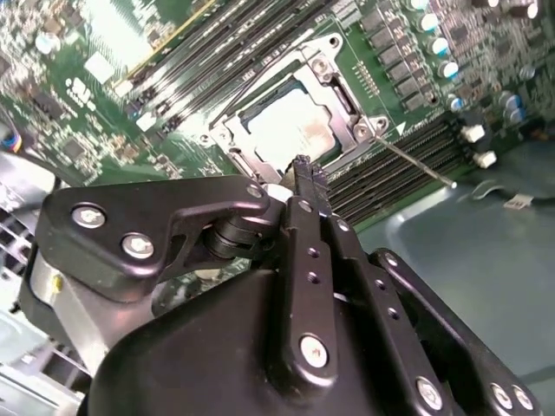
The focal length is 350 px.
Report the depth value at the surface at (362, 139).
=> 210 mm.
What distance separates the surface at (78, 218) from the camera?
=> 69 mm.
Give me the depth of the surface at (430, 58).
=> 190 mm.
Find the depth of the surface at (281, 203).
=> 123 mm.
